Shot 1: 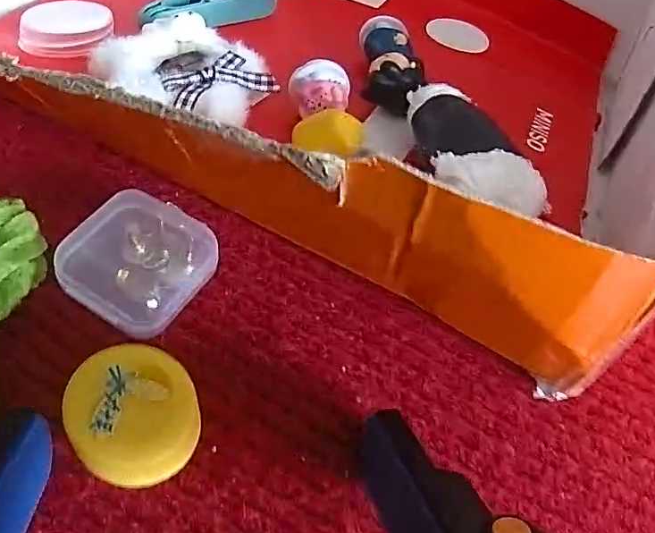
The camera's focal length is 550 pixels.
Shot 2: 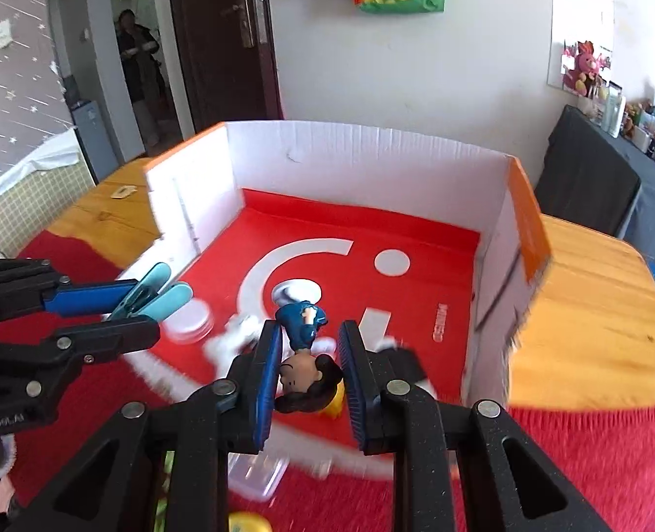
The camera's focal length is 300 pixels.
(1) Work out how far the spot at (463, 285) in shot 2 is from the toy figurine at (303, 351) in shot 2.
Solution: 15.9 centimetres or so.
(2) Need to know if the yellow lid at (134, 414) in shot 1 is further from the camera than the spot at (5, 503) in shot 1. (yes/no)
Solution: yes
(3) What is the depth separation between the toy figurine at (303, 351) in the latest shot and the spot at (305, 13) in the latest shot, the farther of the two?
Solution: Depth difference is 70.1 centimetres.
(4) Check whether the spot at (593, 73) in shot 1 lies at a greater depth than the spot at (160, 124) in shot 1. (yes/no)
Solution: yes
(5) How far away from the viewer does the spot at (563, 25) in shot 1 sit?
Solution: It's about 21.3 centimetres away.
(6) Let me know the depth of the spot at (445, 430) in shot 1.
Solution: Somewhere near 10.9 centimetres.
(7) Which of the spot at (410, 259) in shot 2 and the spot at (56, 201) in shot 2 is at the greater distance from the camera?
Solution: Looks like the spot at (56, 201) in shot 2.
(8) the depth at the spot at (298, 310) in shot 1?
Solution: About 12.0 centimetres.
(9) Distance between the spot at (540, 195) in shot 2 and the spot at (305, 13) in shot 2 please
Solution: They're about 110.1 centimetres apart.
